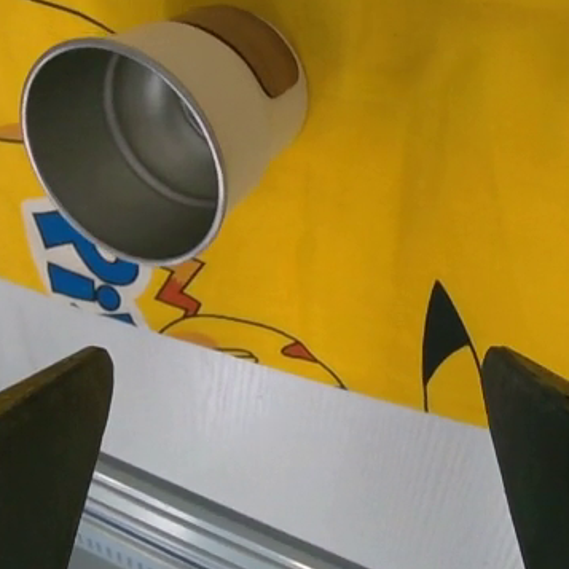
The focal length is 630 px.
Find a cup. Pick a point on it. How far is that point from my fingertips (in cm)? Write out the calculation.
Where the fingertips would meet: at (294, 353), depth ~ 14.9 cm
Cup: at (156, 123), depth ~ 24.5 cm
Forward = object depth - fingertip depth = 24.5 - 14.9 = 9.6 cm
Right of the fingertips ~ -5.7 cm
Down from the fingertips ~ -7.7 cm
Total distance = sqrt(forward**2 + right**2 + down**2) = sqrt(9.6**2 + (-5.7)**2 + (-7.7)**2) = 13.6 cm
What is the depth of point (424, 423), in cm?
32.5
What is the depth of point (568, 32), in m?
0.203
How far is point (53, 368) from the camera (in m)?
0.121
